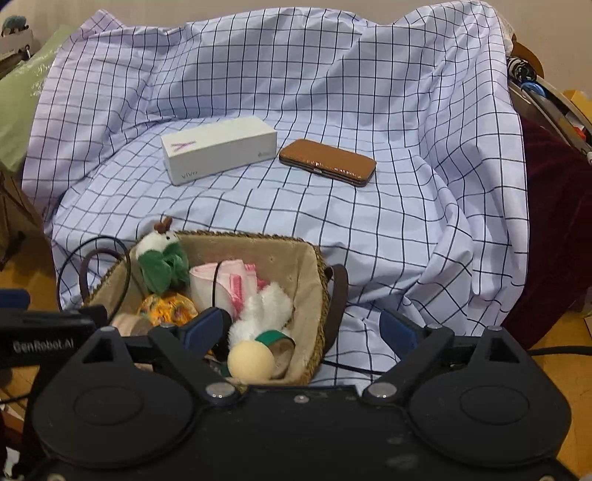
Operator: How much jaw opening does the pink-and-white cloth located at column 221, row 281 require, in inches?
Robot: About 2.1 inches
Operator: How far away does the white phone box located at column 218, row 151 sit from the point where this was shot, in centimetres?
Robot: About 39.1 centimetres
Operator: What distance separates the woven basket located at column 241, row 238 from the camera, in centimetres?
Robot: About 31.5 centimetres
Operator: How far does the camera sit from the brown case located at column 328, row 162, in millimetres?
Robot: About 418 millimetres
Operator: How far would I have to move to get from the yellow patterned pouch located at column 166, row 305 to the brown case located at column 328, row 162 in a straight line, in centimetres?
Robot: About 30.7 centimetres
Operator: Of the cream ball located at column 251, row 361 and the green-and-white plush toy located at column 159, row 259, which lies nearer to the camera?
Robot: The cream ball
